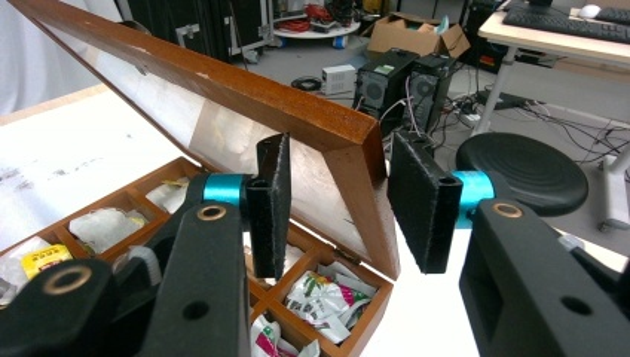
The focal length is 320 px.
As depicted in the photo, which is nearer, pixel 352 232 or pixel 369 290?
pixel 352 232

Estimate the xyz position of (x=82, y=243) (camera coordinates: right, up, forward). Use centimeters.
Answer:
(-19.3, -5.4, 26.6)

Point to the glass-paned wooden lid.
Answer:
[349, 149]

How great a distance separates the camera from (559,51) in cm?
99.8

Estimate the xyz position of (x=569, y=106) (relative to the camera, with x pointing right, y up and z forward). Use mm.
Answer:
(1146, 321, 1439)

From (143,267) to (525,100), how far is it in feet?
7.84

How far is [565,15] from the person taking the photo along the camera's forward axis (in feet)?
3.72

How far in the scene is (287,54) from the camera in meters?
2.73

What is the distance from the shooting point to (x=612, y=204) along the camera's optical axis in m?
1.33

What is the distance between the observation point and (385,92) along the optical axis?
60.19 inches

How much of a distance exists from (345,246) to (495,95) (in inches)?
60.95

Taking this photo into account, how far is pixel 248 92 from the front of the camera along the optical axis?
0.12 metres

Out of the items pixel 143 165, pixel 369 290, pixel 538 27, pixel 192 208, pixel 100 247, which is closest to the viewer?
pixel 192 208

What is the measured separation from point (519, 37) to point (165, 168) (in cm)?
115.1

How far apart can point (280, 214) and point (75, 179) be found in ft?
1.40

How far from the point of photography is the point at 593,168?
62.86 inches

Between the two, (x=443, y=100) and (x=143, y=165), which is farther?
(x=443, y=100)

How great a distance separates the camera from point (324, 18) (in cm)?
283.1
